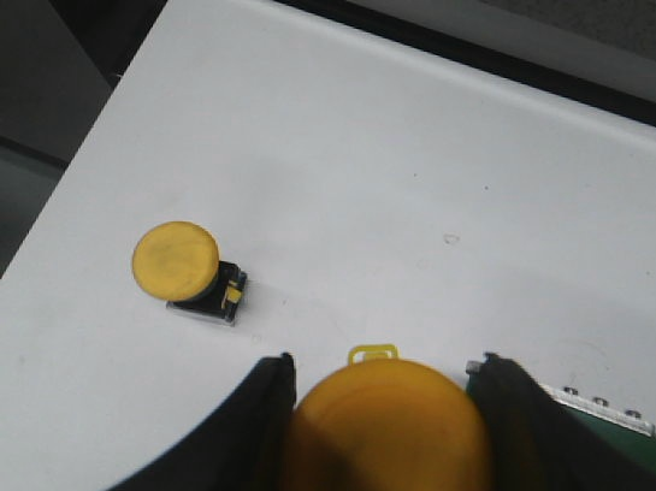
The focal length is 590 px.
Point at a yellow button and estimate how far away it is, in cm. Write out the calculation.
Position in the image: (175, 264)
Endpoints: (133, 261), (218, 261)
Apparent span = 218 - 133 = 85 px
Actual span: about 3.7 cm
Distance from the camera = focal length * actual span / apparent span = 590 * 3.7 / 85 = 25.7 cm
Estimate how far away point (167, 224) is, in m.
0.271
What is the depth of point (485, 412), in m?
0.123
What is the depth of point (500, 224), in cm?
35.3
